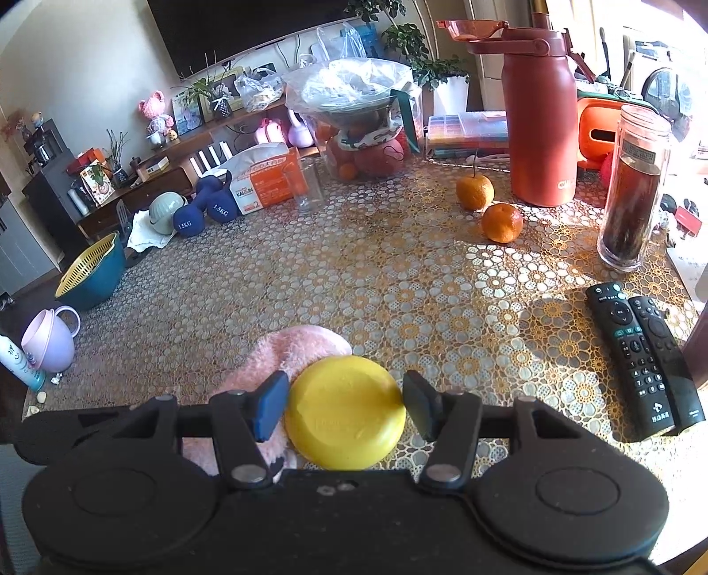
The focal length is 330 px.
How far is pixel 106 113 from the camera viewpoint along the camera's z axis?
159.3 cm

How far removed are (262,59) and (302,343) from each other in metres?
2.006

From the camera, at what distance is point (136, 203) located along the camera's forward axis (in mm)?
1799

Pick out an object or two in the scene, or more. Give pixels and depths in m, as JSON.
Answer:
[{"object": "cap", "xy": [345, 412], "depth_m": 0.135}]

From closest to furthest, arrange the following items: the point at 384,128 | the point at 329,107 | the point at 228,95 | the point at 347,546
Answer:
the point at 347,546, the point at 329,107, the point at 384,128, the point at 228,95

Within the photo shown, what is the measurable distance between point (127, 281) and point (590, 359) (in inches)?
28.95

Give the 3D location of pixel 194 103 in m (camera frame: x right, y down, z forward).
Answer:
(-0.962, -1.247, 1.640)

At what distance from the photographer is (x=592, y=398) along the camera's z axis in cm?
20.8

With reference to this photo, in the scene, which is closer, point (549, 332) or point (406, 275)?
point (549, 332)

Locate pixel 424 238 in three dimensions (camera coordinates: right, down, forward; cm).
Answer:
(9.5, -7.8, 39.6)

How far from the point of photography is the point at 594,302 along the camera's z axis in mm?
252

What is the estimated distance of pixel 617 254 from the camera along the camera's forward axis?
27.1 cm

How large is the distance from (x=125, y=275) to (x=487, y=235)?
66.4 cm

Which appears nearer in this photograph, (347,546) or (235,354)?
(347,546)

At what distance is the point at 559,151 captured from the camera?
1.037ft

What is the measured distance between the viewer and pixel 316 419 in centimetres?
13.3

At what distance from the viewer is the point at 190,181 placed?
1.737 metres

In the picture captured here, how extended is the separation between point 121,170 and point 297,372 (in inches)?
101.78
